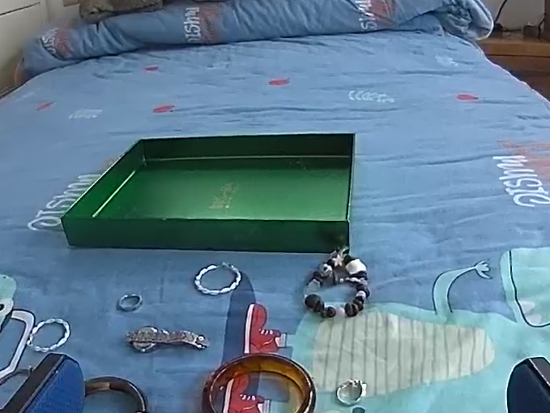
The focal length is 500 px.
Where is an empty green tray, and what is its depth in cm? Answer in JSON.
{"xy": [204, 229], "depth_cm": 46.8}
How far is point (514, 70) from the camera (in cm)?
163.9
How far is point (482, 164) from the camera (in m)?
0.61
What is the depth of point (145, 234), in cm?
48.1
